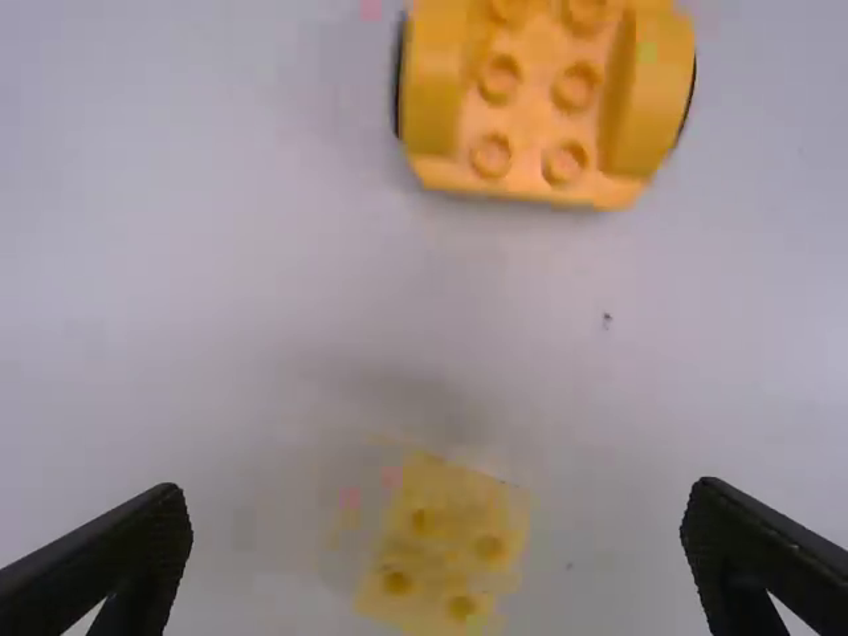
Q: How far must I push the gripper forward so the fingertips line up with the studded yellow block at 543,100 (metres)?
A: 0.046
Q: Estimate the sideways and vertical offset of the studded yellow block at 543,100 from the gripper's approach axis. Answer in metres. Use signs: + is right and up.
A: [0.022, 0.067]
